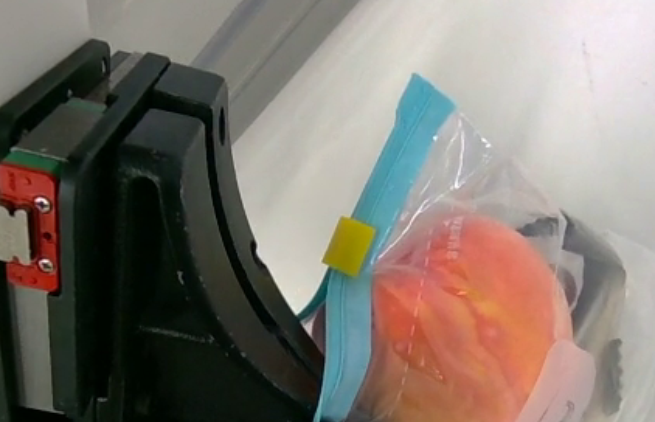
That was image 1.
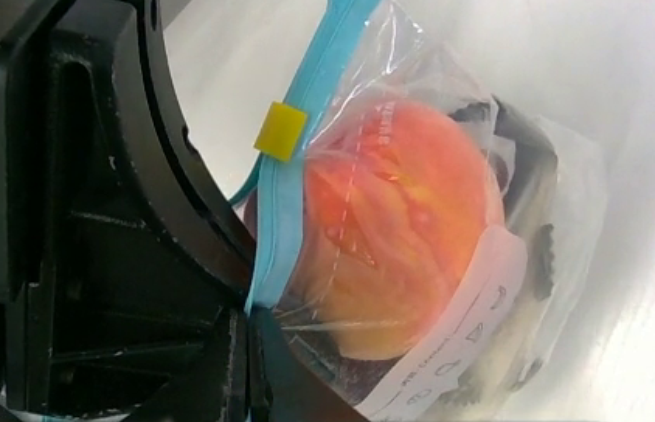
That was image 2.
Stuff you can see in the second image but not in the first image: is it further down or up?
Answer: down
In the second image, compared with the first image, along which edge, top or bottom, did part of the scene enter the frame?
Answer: bottom
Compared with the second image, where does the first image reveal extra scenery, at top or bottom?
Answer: top
